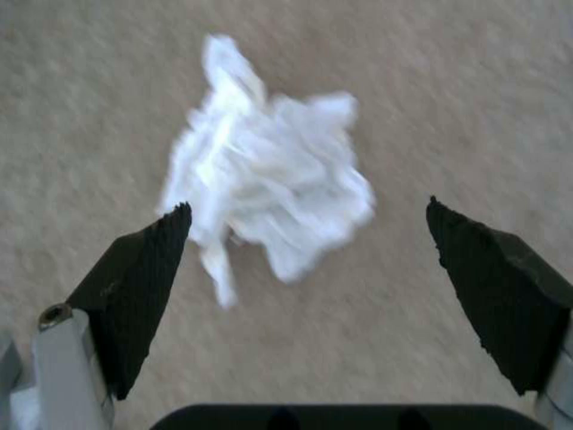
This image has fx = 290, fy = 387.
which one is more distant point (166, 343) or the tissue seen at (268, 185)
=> Point (166, 343).
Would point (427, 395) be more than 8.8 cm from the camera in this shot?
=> Yes.
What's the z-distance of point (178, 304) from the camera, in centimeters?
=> Roughly 18.5 cm from the viewpoint.
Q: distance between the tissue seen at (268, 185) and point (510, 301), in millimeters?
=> 108 mm
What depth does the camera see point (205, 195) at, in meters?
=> It's about 0.160 m away.
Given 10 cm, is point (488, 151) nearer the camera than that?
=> No.
